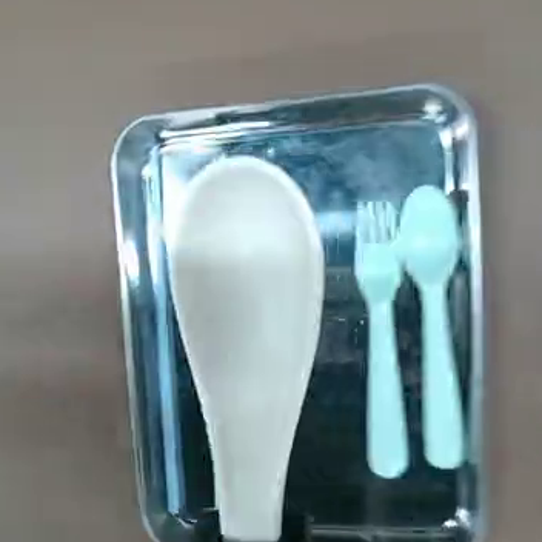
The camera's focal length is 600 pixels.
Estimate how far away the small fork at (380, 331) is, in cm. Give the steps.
True span ≈ 15.9 cm
Edge pixels: (375, 202), (386, 477)
Span in the image = √((386 - 375)² + (477 - 202)²) = 275 px
Distance from the camera = focal length · true span / span in the image = 600 · 15.9 / 275 = 34.7 cm
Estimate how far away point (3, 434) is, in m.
0.408
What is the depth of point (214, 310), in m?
0.141
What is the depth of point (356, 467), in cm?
35.5
